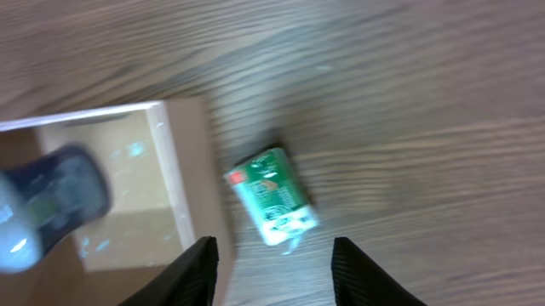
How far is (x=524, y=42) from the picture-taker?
9.47 inches

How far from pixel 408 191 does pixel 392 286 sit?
24.8 centimetres

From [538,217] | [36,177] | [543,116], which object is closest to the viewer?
[36,177]

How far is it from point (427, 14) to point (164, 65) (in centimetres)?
24.5

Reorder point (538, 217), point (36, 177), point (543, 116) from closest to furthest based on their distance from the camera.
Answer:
1. point (36, 177)
2. point (543, 116)
3. point (538, 217)

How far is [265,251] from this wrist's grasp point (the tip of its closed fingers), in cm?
22.8

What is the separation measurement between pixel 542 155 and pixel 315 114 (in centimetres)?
22.1

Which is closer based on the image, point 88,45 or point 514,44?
point 514,44

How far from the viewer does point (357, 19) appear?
0.806 ft

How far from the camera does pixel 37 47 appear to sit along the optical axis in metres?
0.272

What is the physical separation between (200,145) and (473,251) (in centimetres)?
30.4

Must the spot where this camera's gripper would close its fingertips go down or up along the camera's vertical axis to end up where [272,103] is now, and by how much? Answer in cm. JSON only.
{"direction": "up", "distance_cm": 8.2}

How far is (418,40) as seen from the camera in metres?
0.246

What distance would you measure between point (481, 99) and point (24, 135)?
17.47 inches

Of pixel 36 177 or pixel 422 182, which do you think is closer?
pixel 36 177

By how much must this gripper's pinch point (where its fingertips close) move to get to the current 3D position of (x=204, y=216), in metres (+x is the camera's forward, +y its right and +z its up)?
(0.139, -0.055, -0.020)

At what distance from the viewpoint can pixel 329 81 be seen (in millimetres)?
260

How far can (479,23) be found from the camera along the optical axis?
23.9 centimetres

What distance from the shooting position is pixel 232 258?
30.6 cm

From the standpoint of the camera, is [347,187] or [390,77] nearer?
[390,77]

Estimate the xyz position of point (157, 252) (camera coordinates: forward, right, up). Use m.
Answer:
(0.318, -0.130, -0.117)

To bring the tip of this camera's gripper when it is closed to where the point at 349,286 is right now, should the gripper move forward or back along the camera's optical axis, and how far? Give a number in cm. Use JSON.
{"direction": "back", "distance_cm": 1.9}

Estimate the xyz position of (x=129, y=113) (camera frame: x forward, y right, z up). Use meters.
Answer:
(0.278, -0.142, 0.039)

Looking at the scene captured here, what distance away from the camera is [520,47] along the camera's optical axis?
242mm

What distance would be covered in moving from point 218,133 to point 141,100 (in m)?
0.084

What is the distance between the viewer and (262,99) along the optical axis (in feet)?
0.881

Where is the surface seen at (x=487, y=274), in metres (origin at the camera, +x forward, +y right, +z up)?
(0.297, 0.237, -0.133)
